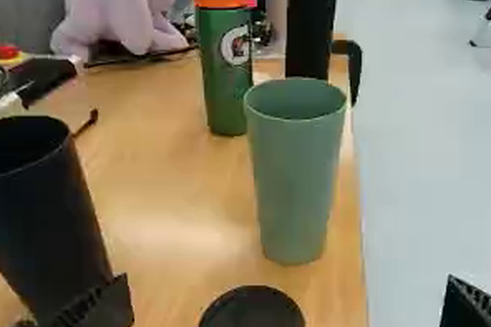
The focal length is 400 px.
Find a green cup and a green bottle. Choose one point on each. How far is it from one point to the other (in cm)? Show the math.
Green cup: at (294, 175), depth ≈ 33.1 cm
Green bottle: at (224, 5), depth ≈ 51.1 cm
Offset in the image plane ≈ 24.3 cm
Depth offset = 51.1 − 33.1 = 18.0 cm
Total distance = √(offset in the image plane² + depth offset²) = √(24.3² + 18.0²) = 30.2 cm
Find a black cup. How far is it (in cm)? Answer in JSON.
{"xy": [10, 178], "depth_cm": 24.3}
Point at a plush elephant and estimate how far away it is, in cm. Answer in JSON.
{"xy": [120, 9], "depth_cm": 78.6}
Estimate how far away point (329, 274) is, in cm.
39.7
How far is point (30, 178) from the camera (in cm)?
25.2
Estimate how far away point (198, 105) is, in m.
0.715
